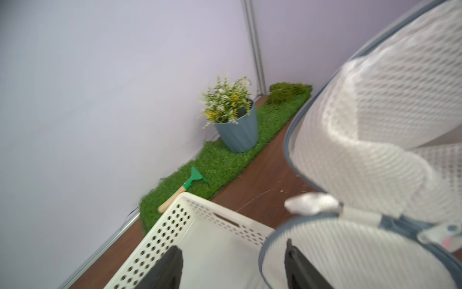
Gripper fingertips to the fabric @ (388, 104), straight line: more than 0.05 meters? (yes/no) yes
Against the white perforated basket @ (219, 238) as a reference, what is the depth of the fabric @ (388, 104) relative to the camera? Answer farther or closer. closer
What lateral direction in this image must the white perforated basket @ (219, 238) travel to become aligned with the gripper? right
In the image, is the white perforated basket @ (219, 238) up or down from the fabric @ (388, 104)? down
